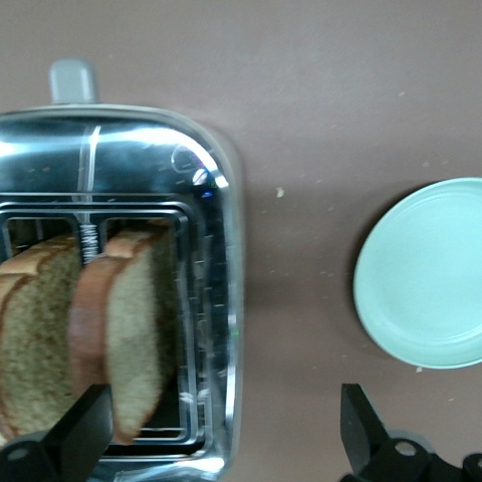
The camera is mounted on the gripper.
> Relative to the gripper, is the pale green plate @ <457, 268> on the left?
no
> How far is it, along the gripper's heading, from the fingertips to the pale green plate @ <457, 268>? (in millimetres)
235 millimetres
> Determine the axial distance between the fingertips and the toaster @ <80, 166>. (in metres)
0.039 metres
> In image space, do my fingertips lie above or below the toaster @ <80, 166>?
below
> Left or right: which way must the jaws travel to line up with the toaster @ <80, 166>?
left
